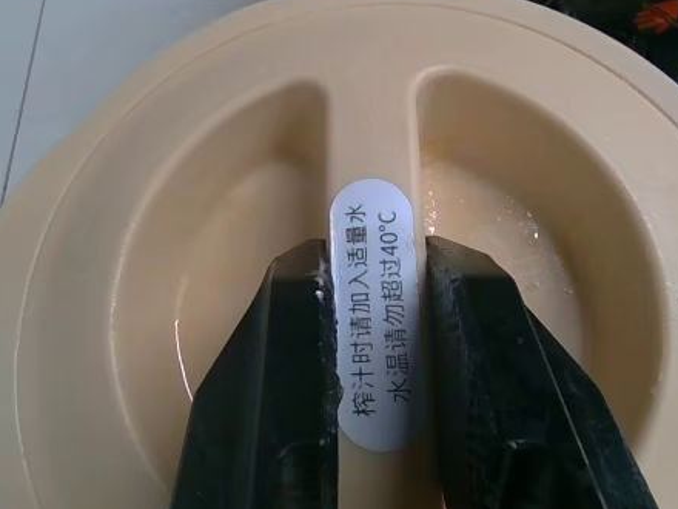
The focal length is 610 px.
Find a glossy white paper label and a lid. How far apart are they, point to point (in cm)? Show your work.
Glossy white paper label: at (373, 286), depth ≈ 8.9 cm
Lid: at (349, 347), depth ≈ 8.5 cm
Offset in the image plane ≈ 0.9 cm
Depth offset = 8.9 − 8.5 = 0.4 cm
Distance = √(offset in the image plane² + depth offset²) = √(0.9² + 0.4²) = 1.0 cm
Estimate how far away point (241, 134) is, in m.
0.116
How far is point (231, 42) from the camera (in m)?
0.122
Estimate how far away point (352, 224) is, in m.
0.093
